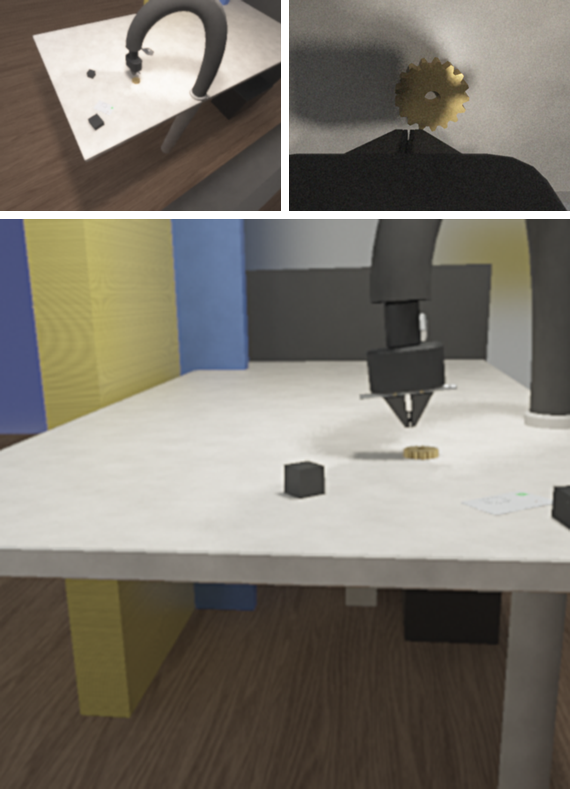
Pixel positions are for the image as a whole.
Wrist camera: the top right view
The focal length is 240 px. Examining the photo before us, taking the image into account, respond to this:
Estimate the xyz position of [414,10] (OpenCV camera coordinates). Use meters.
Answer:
(-0.009, -0.055, 0.139)

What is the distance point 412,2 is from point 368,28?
0.029m

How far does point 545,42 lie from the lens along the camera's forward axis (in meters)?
0.155

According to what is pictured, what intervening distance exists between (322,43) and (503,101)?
124mm

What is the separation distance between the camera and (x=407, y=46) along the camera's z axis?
0.482 ft

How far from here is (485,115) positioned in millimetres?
173

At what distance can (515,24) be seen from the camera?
149 millimetres

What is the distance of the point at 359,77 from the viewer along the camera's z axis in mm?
152

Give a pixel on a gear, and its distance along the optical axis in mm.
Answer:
[427, 82], 146 mm

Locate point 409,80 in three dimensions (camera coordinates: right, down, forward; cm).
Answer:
(-1.2, -1.5, 14.4)

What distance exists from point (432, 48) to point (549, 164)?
0.448 ft

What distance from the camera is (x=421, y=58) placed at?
0.495ft

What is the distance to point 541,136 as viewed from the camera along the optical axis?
0.609 feet

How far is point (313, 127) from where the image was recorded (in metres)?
0.162

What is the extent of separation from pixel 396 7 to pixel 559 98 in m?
0.128
